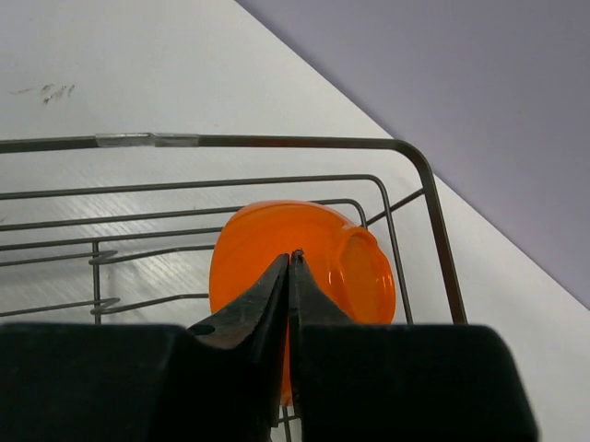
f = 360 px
(1) If you stretched a string from the orange bowl seen at x=323, y=262 straight to the spot at x=65, y=308, how long would it be?
Solution: 7.5in
(2) depth from camera for the orange bowl seen at x=323, y=262
Solution: 6.3in
(3) Which lies at a shorter distance from the camera: the spot at x=27, y=319 or the spot at x=220, y=71?
Solution: the spot at x=27, y=319
